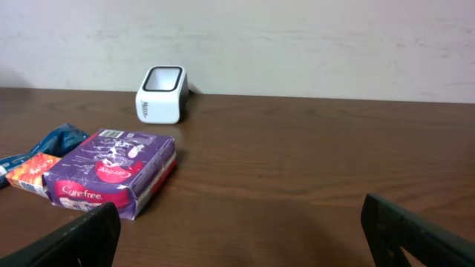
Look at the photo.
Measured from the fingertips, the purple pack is 233 mm away.
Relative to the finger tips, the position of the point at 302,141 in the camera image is higher.
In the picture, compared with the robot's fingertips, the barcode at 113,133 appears higher.
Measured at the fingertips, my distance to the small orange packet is 351 mm.
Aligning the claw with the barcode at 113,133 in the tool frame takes 180 mm to the left and 76 mm down.
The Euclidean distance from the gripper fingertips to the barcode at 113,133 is 312 mm.
